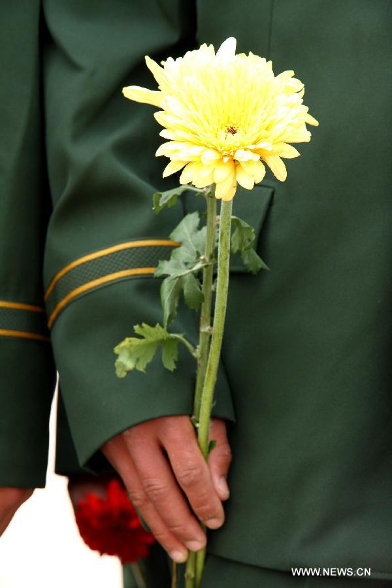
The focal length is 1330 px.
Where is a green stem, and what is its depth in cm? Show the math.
Location: (216, 327)
Endpoints: (204, 457), (230, 200)
Apparent size = sqrt((230 - 204)**2 + (457 - 200)**2) = 258 px
Physical size ~ 16.2 cm
Distance from the camera = focal length * physical size / apparent size = 1330 * 16.2 / 258 = 83.5 cm
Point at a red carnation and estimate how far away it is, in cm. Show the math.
Location: (112, 524)
Endpoints: (86, 494), (142, 556)
Apparent size = sqrt((142 - 86)**2 + (556 - 494)**2) = 84 px
Physical size ~ 6.5 cm
Distance from the camera = focal length * physical size / apparent size = 1330 * 6.5 / 84 = 102.9 cm
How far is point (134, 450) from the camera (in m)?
0.911
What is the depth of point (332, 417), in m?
0.899
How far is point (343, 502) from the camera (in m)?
0.895
